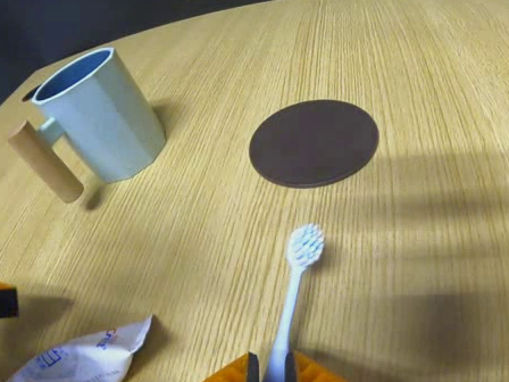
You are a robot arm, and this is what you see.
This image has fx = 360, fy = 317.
Now find how far the dark round coaster seen at <315, 141> is from the cup seen at <93, 105>. (in inches) Round it. Tell me briefly. About 6 inches, straight-line.
Planning a pinch grasp on the dark round coaster seen at <315, 141>: how wide is it? (in inches) Round it. Tell me briefly. Approximately 3 inches.
